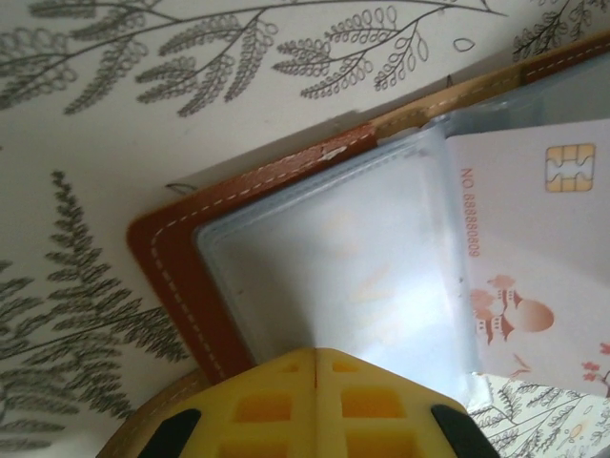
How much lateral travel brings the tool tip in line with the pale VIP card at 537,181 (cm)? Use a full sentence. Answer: The left/right displacement of the pale VIP card at 537,181 relative to the tool tip is 5.0 cm right.
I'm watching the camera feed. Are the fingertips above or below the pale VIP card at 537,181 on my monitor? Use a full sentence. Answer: In the picture, the fingertips are below the pale VIP card at 537,181.
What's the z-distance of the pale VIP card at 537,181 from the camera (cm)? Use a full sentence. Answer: The pale VIP card at 537,181 is at a depth of 8.4 cm.
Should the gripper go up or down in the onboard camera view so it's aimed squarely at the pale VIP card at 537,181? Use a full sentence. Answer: To line up on the pale VIP card at 537,181, the camera view shows the gripper should go up.
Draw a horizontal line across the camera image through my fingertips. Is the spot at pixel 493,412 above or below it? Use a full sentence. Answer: In the camera image, the spot at pixel 493,412 is below the fingertips.
